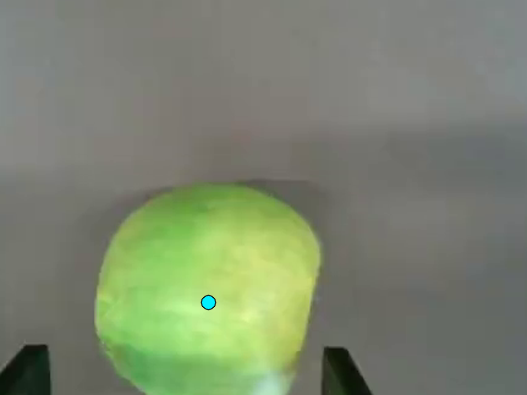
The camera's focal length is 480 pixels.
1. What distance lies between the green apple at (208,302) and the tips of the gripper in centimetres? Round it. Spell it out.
three centimetres
